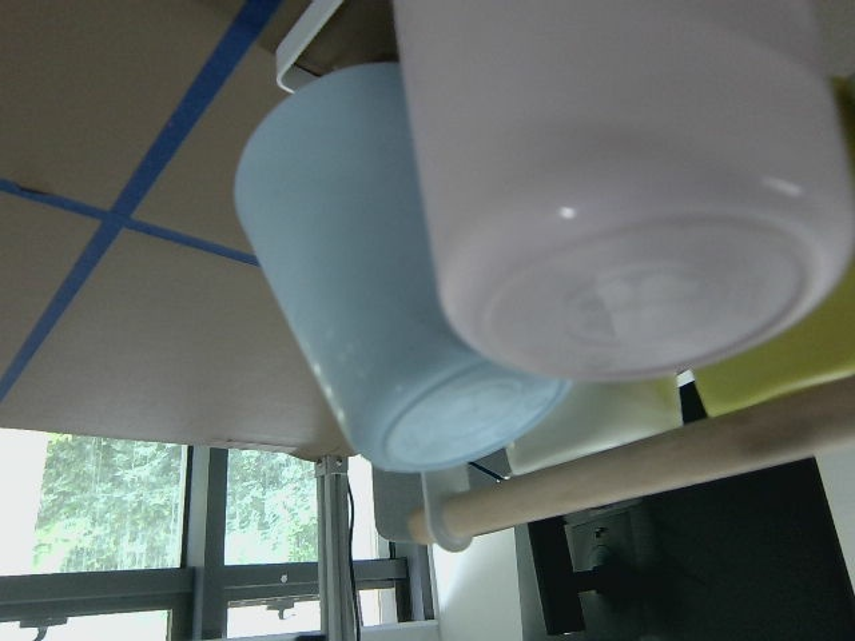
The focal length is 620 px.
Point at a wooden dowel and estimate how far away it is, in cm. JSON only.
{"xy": [791, 428], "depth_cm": 12.4}
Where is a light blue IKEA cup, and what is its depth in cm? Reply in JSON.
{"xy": [327, 199], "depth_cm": 13.7}
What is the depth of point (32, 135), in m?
0.257
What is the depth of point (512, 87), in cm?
8.0
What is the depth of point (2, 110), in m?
0.243
